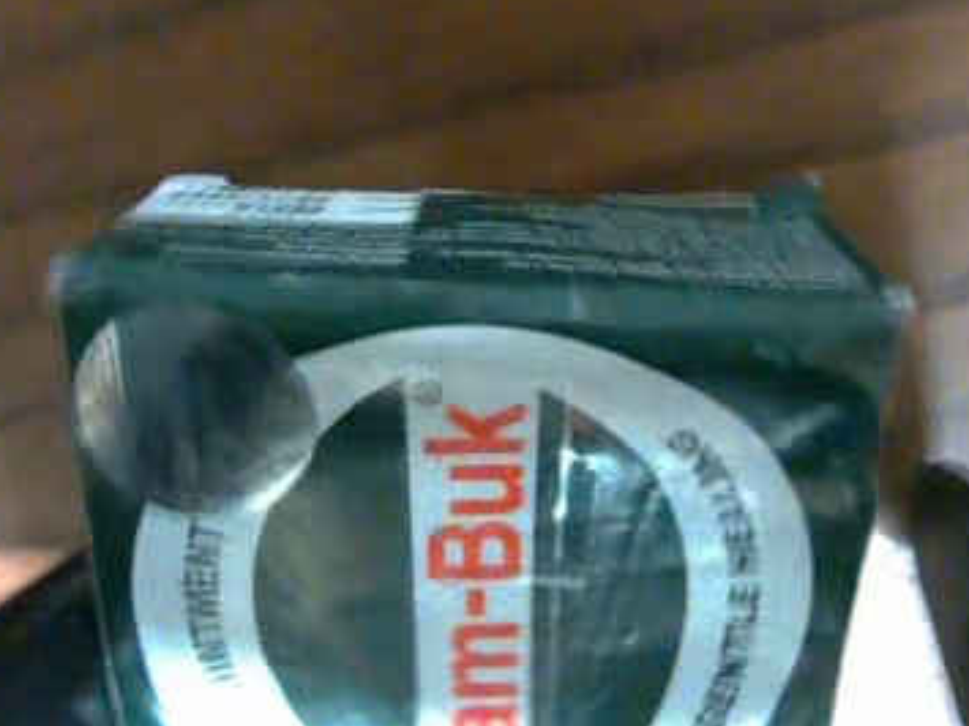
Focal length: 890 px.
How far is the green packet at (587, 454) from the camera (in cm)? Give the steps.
True size ~ 5.8 cm
Opposite edges: (80, 454), (874, 454)
Size in the image = 874 - 80 = 794 px
Depth = focal length * true size / size in the image = 890 * 5.8 / 794 = 6.5 cm
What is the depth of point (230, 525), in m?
0.065
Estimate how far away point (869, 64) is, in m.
0.084
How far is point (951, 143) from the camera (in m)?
0.086
